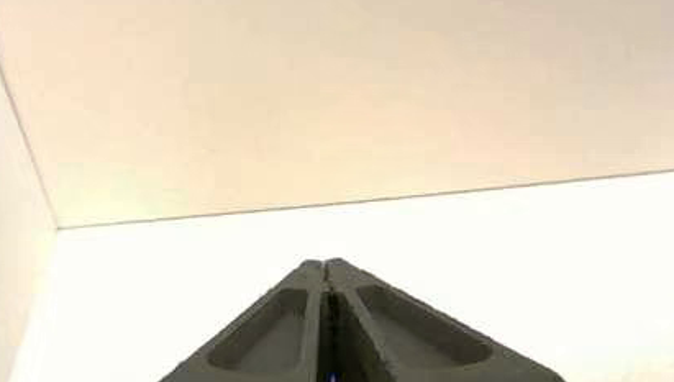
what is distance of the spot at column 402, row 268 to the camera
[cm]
It's roughly 58.1 cm from the lens.
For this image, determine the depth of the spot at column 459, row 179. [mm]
Somewhere near 636 mm.
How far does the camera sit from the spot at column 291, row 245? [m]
I'd estimate 0.606 m.
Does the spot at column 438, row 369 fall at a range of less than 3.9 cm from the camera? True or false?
False.
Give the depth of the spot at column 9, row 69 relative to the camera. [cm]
About 53.5 cm from the camera.
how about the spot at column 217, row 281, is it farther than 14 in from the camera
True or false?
True.
